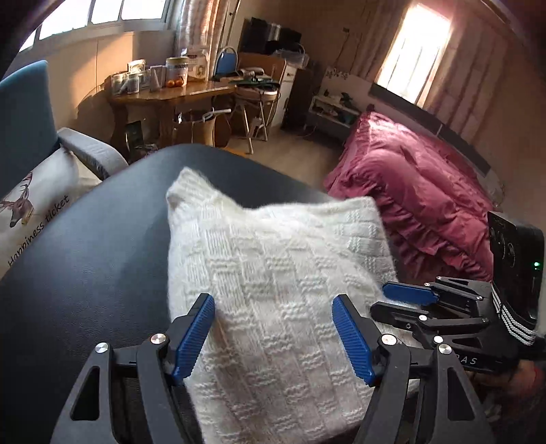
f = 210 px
Which is the closer of the two, pixel (302, 112) or pixel (135, 259)? Answer in a sentence.
The closer one is pixel (135, 259).
How far is it from pixel (362, 152) over to pixel (153, 187)? Answer in a sentence.
I'd say 825 mm.
Looking from the camera, how much further away is pixel (259, 96) than pixel (153, 187)? Tell me briefly.
Around 843 mm, I think.
Which has the larger depth value, pixel (362, 152) or pixel (348, 99)? Tell me briefly.
Pixel (348, 99).
Compute the depth of pixel (349, 87) in camera coordinates. Tell me briefly.
About 1775 mm from the camera.
Judging from the image, how far is pixel (302, 112) from pixel (135, 259)? Answer in a sentence.
I get 2346 mm.
